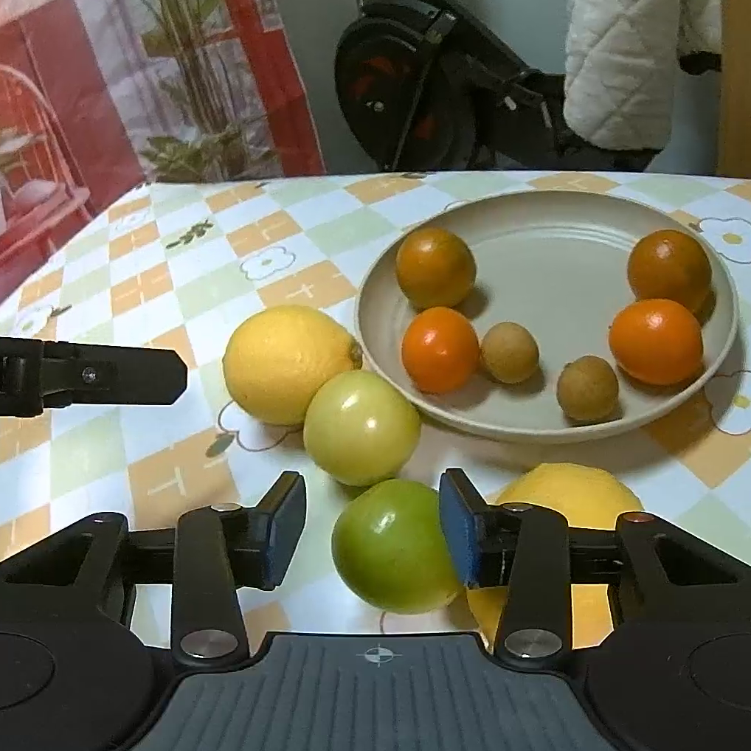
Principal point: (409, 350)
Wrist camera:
Give me the signed offset of the yellow lemon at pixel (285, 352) from the camera along each of the axes x forward, y left, z up, in meters. (0.237, 0.038, 0.001)
